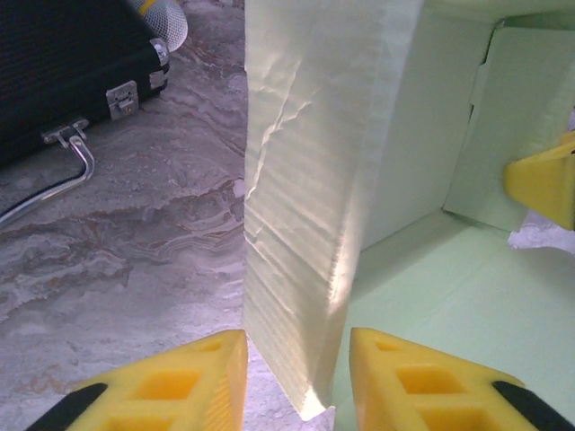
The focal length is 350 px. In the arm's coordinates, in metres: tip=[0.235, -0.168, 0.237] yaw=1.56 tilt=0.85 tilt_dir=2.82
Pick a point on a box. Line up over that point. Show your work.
Box: at (370, 90)
Spot straight below the gripper: (209, 346)
Offset right in the picture ≈ -0.004 m
Offset up in the picture ≈ 0.041 m
Picture right, in the arm's axes = (cos(yaw), sin(yaw)) = (cos(1.56), sin(1.56)) = (0.011, 1.000)
Picture up, in the arm's axes = (-sin(yaw), cos(yaw)) = (-1.000, 0.011)
Move = offset right · picture right + offset up · picture up = -0.004 · (0.011, 1.000) + 0.041 · (-1.000, 0.011) = (-0.041, -0.004) m
Target = tip + move = (0.235, -0.168) + (-0.041, -0.004) = (0.194, -0.172) m
Length of the move = √((-0.041)² + (-0.004)²) = 0.041 m
Lined up before the move (within 0.02 m)? 0.041 ≥ 0.02, so no
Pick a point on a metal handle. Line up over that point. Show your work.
Metal handle: at (75, 143)
Spot straight below the gripper: (209, 346)
Offset right in the picture ≈ -0.122 m
Offset up in the picture ≈ 0.152 m
Picture right, in the arm's axes = (cos(yaw), sin(yaw)) = (cos(1.56), sin(1.56)) = (0.011, 1.000)
Picture up, in the arm's axes = (-sin(yaw), cos(yaw)) = (-1.000, 0.011)
Move = offset right · picture right + offset up · picture up = -0.122 · (0.011, 1.000) + 0.152 · (-1.000, 0.011) = (-0.153, -0.120) m
Target = tip + move = (0.235, -0.168) + (-0.153, -0.120) = (0.082, -0.288) m
Length of the move = √((-0.153)² + (-0.120)²) = 0.194 m
Lined up before the move (within 0.02 m)? 0.194 ≥ 0.02, so no
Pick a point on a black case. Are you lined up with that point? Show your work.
Black case: at (68, 51)
Spot straight below the gripper: (209, 346)
Offset right in the picture ≈ -0.128 m
Offset up in the picture ≈ 0.208 m
Picture right, in the arm's axes = (cos(yaw), sin(yaw)) = (cos(1.56), sin(1.56)) = (0.011, 1.000)
Picture up, in the arm's axes = (-sin(yaw), cos(yaw)) = (-1.000, 0.011)
Move = offset right · picture right + offset up · picture up = -0.128 · (0.011, 1.000) + 0.208 · (-1.000, 0.011) = (-0.209, -0.126) m
Target = tip + move = (0.235, -0.168) + (-0.209, -0.126) = (0.026, -0.294) m
Length of the move = √((-0.209)² + (-0.126)²) = 0.244 m
Lined up (within 0.02 m)? 0.244 ≥ 0.02, so no
